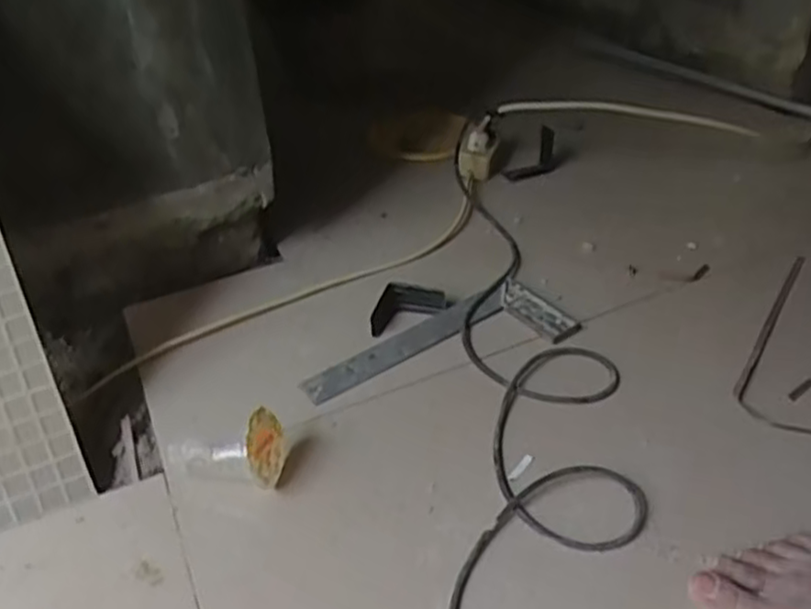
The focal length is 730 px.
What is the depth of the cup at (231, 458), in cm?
71.6
